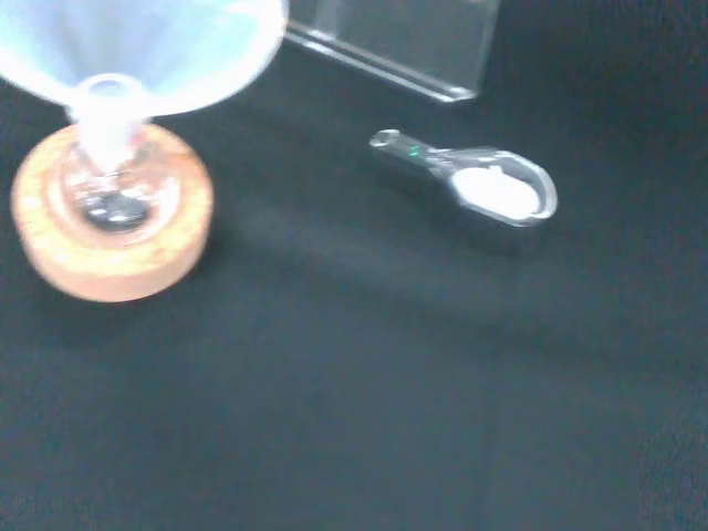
The depth of the weighing funnel @ 475,180 is 38.3 cm.
The estimated depth of the surface at 477,434 from the camera is 32.8 cm.
From the lens, the surface at 144,405 is about 29.2 cm away.
The surface at 319,228 appears at a camera distance of 35.0 cm.
